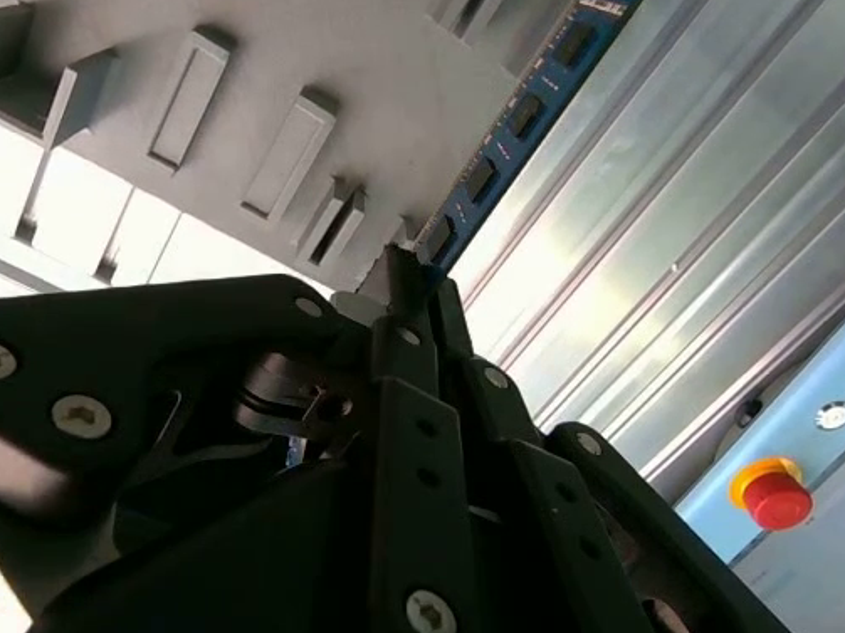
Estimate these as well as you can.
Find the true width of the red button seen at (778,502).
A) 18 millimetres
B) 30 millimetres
B)
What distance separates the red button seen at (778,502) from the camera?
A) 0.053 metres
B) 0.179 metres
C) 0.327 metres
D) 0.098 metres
C)
